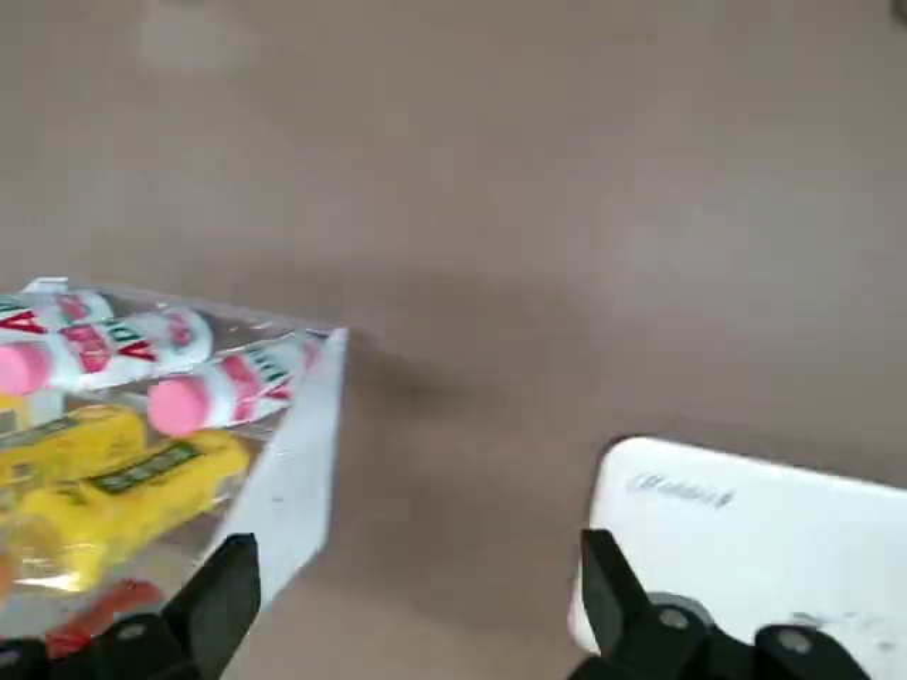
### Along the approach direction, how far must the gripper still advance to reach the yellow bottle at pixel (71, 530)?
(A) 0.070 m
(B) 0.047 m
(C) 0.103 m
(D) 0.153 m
D

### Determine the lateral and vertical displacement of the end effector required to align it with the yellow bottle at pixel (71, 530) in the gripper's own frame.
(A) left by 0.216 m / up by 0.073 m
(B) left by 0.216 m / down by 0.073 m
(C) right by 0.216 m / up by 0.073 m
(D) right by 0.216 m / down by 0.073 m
B

